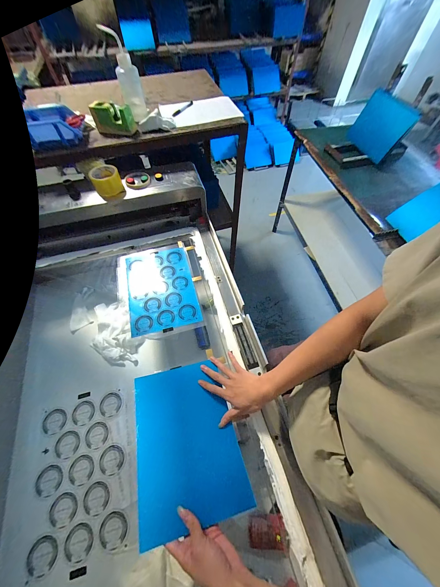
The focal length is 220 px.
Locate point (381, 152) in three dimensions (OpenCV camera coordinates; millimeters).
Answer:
(883, -770, 1204)

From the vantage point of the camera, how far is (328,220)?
5.974 ft

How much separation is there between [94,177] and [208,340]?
0.668m

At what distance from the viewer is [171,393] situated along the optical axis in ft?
1.788

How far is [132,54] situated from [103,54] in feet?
0.710

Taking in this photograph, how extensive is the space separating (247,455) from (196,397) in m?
0.246

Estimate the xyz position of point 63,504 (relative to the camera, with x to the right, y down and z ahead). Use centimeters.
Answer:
(-31.9, 43.0, 44.9)

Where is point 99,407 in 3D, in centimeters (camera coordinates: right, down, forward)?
(-29.1, 27.6, 53.3)

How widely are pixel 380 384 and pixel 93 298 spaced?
948mm

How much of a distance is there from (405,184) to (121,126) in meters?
1.409

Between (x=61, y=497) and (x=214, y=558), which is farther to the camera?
(x=61, y=497)

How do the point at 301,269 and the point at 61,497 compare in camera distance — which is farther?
the point at 301,269

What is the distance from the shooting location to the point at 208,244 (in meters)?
0.812

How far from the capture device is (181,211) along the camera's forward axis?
2.781ft

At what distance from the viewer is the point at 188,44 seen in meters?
1.680

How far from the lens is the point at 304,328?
61.23 inches

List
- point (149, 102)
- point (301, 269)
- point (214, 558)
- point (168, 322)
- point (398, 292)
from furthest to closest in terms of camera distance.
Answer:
point (301, 269) → point (149, 102) → point (168, 322) → point (214, 558) → point (398, 292)

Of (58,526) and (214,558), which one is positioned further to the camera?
(58,526)

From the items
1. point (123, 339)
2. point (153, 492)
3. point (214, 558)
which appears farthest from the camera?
point (123, 339)

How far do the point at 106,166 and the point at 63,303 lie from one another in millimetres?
547

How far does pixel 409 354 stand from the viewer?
0.238 meters

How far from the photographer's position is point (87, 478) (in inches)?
18.41

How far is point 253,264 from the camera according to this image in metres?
1.830
